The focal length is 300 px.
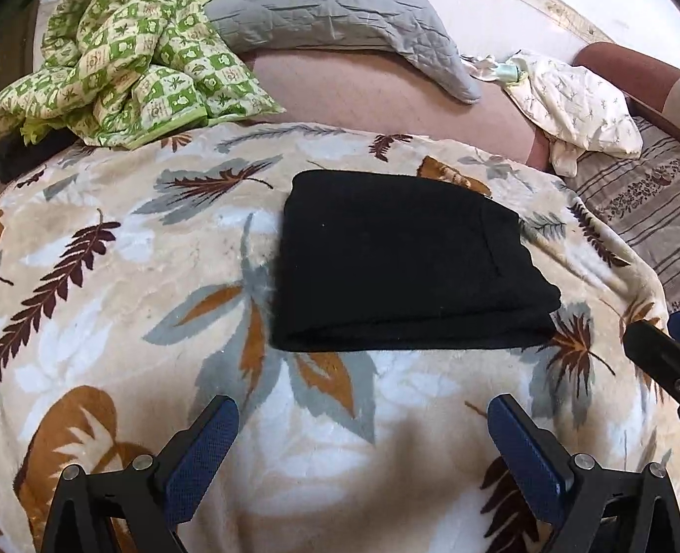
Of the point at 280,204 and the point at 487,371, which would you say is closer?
the point at 487,371

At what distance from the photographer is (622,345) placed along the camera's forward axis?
0.710 ft

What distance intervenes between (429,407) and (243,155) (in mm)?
361

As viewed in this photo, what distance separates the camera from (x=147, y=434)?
120 millimetres

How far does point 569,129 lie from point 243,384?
0.75m

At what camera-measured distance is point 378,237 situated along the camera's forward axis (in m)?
0.22

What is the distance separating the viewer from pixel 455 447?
0.461ft

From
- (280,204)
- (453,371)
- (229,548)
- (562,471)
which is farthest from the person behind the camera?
(280,204)

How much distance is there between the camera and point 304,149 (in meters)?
0.40

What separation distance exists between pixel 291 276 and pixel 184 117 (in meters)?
0.39

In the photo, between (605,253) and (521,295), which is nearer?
(521,295)

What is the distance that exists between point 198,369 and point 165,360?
0.96 inches

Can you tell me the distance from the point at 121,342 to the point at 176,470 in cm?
13.4

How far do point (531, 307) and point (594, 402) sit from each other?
0.340 ft

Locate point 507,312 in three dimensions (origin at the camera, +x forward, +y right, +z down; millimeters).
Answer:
(190, 116, 23)

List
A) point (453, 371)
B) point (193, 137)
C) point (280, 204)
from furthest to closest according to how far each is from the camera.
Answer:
point (193, 137), point (280, 204), point (453, 371)

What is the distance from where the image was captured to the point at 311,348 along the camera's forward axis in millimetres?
172

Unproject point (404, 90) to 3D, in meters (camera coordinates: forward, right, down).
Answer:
(0.507, 0.116, -0.366)

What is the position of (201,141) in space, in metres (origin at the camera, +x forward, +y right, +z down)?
(0.386, -0.203, -0.202)

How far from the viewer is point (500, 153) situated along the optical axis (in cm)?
56.8

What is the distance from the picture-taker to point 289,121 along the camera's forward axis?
0.52 meters

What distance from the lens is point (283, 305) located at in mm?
181

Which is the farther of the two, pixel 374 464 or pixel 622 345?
pixel 622 345
